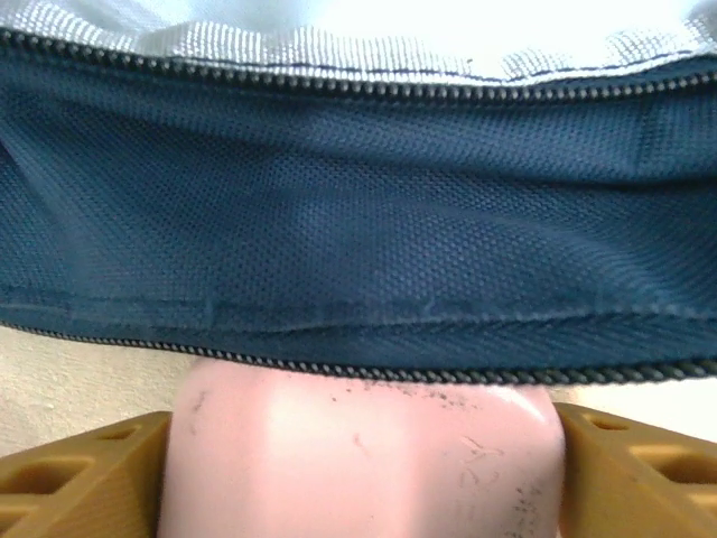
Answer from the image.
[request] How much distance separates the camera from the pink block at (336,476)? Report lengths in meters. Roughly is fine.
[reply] 0.07 metres.
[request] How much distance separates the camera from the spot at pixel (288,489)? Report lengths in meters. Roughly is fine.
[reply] 0.07 metres.
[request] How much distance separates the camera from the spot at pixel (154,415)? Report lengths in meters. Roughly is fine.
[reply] 0.09 metres.
